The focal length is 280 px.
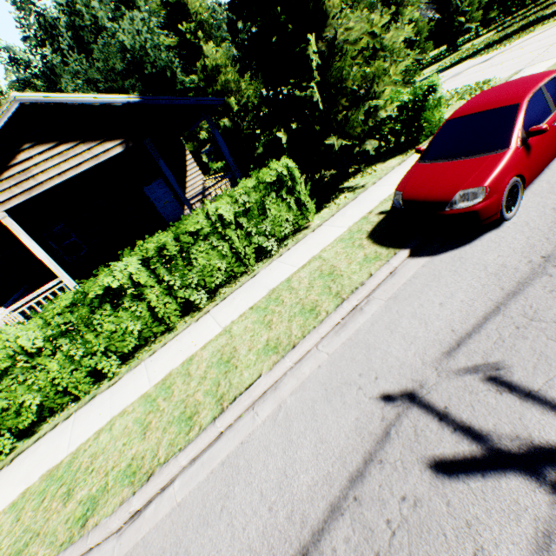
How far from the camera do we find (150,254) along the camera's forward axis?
6.50 m

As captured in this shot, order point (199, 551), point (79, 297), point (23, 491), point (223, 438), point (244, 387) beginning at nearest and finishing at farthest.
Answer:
point (199, 551) < point (223, 438) < point (244, 387) < point (23, 491) < point (79, 297)

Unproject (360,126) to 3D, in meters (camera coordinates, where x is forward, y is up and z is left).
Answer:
(8.26, 4.50, -2.46)

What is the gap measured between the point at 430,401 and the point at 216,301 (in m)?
5.28

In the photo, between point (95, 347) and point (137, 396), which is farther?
point (95, 347)

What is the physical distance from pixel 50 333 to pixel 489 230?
8.73 meters

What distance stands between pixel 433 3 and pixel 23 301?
41.6 m

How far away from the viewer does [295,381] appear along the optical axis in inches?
162

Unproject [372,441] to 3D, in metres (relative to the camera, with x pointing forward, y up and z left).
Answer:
(3.00, -1.77, -1.02)

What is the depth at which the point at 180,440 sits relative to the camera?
406 centimetres

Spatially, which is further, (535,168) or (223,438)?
(535,168)

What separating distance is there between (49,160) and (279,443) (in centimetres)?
1056

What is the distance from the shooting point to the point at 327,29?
800 cm

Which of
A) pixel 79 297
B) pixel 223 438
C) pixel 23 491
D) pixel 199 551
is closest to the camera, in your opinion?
pixel 199 551

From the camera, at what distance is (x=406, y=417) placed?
304cm

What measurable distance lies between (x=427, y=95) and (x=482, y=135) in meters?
5.92

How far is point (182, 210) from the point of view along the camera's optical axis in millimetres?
15758

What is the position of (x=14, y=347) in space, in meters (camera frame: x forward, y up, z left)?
(5.56, -1.38, 5.27)

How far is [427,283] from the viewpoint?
4500mm

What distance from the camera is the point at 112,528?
347cm

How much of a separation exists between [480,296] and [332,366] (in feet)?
7.45

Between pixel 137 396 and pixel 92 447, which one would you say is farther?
pixel 137 396

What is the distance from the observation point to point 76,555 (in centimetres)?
340
